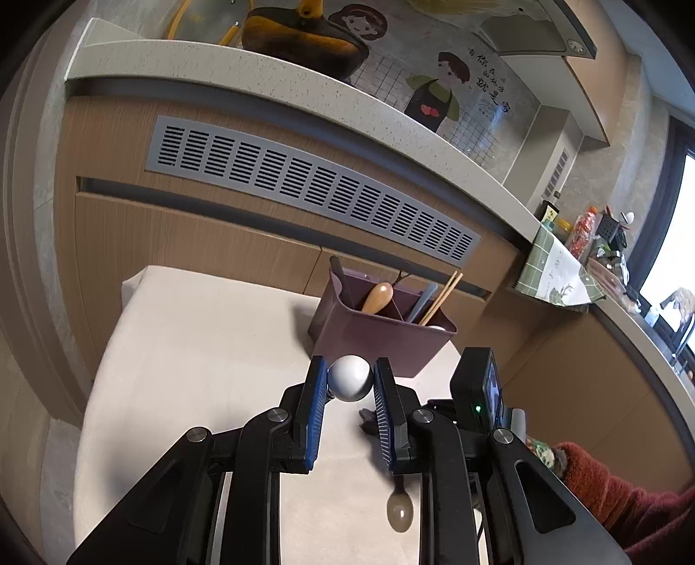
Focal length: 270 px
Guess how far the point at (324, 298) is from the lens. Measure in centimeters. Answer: 34.2
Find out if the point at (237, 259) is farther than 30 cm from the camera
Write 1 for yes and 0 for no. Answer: 1
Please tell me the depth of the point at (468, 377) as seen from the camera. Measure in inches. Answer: 7.6
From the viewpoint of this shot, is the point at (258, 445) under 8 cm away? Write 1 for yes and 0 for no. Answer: 1
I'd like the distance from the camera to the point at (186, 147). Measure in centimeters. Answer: 26.7
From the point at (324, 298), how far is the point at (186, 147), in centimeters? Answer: 28.3
